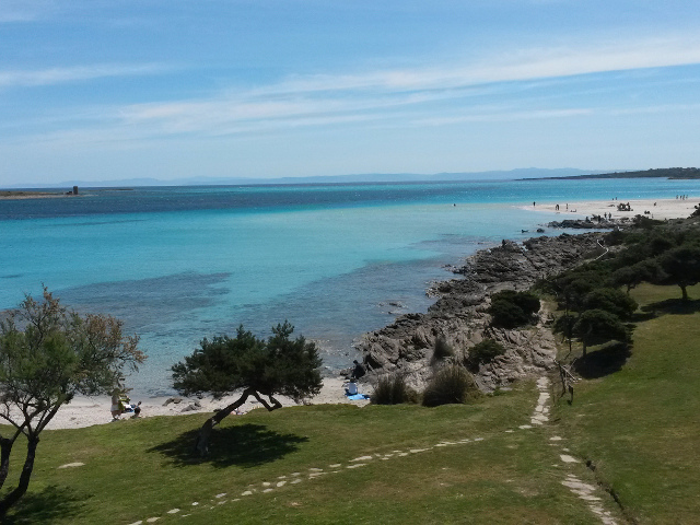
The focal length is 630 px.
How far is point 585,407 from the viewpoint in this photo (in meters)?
22.6

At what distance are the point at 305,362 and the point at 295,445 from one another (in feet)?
9.06

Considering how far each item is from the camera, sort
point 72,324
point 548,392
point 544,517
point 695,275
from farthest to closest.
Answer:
point 695,275 > point 548,392 > point 72,324 > point 544,517

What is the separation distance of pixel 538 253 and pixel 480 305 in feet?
102

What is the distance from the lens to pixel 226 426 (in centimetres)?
2311

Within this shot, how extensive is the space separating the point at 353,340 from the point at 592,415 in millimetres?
21454

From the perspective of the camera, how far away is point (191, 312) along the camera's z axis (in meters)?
51.6

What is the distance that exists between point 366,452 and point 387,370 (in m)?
13.5

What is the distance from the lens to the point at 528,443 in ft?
63.8

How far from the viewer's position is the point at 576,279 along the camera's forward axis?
36772mm

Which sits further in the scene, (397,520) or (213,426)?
(213,426)

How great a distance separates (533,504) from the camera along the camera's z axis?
47.6ft

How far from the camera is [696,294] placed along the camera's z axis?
36433mm

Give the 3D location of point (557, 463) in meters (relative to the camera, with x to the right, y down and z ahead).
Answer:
(5.82, 5.63, 17.56)

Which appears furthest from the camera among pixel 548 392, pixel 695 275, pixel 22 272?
pixel 22 272

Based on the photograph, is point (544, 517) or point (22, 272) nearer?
point (544, 517)

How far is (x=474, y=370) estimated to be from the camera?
1142 inches

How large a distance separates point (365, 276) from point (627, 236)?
2636 centimetres

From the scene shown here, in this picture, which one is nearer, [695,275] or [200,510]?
[200,510]

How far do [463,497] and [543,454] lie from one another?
14.3ft

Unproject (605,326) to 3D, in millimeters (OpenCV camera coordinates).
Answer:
(11237, 2820, 27495)

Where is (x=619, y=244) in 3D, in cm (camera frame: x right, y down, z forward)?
(2994, -199, 6936)

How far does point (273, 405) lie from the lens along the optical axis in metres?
25.0
